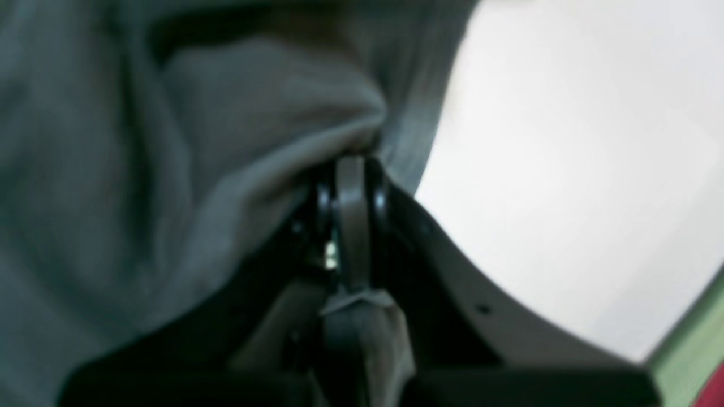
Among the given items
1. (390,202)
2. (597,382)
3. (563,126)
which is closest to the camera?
(597,382)

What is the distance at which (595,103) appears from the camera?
12.7cm

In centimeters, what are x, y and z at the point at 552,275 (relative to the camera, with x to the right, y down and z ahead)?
(9.9, 3.7, 16.1)

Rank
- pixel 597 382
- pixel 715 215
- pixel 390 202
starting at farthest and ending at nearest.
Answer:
pixel 715 215 → pixel 390 202 → pixel 597 382

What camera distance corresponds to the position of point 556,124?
0.126 meters

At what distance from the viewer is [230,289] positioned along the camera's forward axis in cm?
6.3

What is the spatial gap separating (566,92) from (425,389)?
0.127m

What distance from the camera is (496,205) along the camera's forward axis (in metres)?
0.133

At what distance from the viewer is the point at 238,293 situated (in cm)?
6.2

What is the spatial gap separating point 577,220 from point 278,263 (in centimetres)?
14.7

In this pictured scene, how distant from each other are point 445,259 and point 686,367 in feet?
1.085

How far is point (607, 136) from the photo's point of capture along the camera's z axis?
13.5 cm

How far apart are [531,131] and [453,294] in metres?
0.094

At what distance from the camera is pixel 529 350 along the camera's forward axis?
4.9 cm

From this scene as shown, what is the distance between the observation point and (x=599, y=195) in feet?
0.485

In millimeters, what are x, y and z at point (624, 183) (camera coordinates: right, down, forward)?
(127, -10, 149)

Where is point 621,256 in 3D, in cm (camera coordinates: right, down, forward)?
(14.4, 2.9, 17.1)

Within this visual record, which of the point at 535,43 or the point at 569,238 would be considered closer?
the point at 535,43

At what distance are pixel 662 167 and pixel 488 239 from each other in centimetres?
9.9

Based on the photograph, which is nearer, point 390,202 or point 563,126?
point 390,202

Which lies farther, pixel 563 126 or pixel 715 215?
pixel 715 215

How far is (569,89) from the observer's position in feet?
0.397

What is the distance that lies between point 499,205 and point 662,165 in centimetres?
9.3
